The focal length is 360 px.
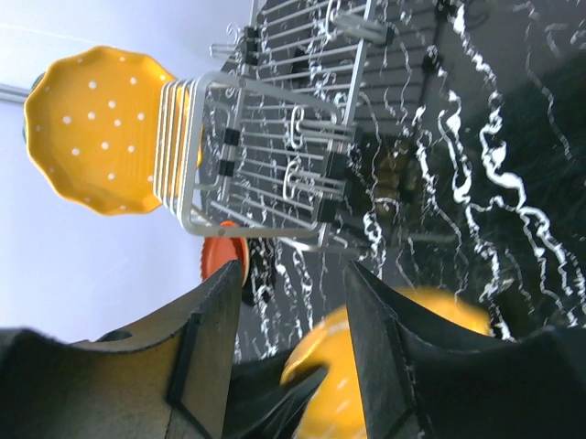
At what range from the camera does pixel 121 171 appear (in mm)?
442

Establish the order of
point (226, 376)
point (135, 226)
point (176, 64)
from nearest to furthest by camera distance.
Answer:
point (226, 376) → point (176, 64) → point (135, 226)

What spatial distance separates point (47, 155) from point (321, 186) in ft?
1.008

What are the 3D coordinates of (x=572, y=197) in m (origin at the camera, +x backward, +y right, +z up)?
(-0.294, 0.229, 0.022)

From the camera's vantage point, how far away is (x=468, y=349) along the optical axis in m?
0.060

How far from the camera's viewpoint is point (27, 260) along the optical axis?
750mm

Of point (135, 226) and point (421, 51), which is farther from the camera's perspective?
point (135, 226)

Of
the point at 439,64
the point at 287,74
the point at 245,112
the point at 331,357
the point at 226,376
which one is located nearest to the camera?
the point at 226,376

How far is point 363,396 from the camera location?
112 mm

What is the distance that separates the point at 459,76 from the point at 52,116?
1.448 feet

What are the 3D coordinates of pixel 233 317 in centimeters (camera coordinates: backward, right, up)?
(-13.2, -2.3, -3.5)

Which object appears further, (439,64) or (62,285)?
(62,285)

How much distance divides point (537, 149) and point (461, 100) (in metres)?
0.097

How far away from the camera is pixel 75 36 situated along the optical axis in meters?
0.710

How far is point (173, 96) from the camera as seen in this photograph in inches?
14.96

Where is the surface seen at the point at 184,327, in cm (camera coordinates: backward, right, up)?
(-8.0, -2.5, -2.4)

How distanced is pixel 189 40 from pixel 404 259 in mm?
667

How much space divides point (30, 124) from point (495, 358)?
0.470 m

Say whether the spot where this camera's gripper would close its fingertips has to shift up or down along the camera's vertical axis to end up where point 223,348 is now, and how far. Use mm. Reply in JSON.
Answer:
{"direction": "down", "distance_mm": 20}

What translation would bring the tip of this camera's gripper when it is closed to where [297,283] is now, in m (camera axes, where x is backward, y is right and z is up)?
(-0.441, 0.002, -0.080)

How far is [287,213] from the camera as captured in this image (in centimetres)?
62.0

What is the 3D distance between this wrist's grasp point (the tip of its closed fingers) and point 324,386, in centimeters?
18.5

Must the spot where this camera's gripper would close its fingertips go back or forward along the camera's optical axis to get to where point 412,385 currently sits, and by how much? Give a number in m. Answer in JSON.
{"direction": "back", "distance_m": 0.083}

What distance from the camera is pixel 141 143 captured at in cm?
44.7

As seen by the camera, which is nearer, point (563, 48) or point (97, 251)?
point (563, 48)

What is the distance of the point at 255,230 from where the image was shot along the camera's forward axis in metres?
0.381

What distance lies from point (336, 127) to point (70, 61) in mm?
293
